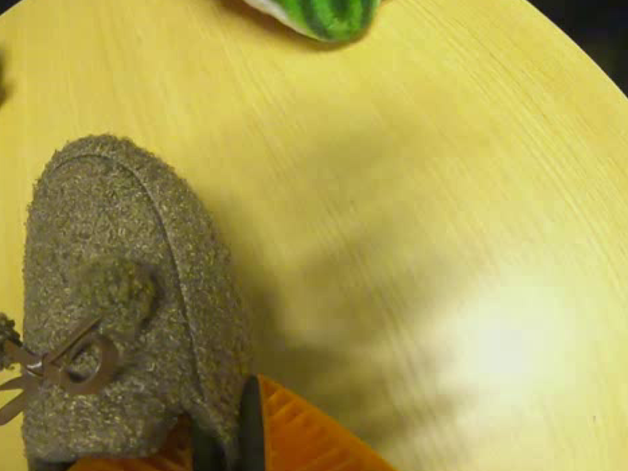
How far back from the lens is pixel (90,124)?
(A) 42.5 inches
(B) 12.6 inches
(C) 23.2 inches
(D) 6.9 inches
(B)

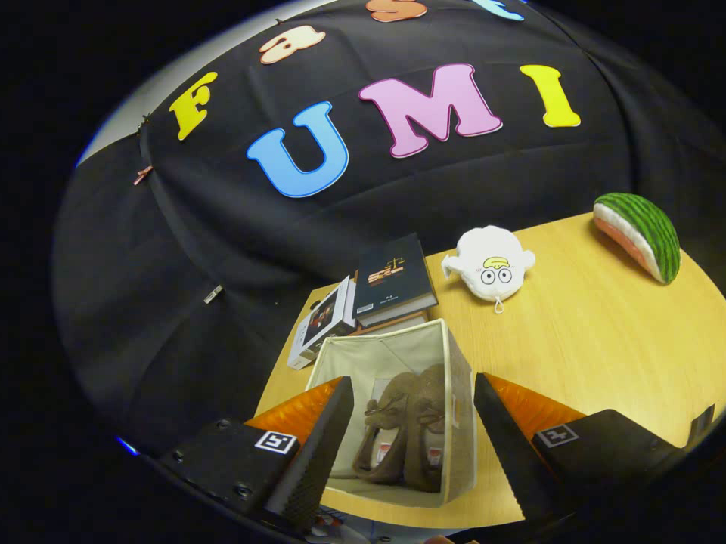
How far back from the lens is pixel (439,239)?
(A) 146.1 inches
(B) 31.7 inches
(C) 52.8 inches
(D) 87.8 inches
(B)

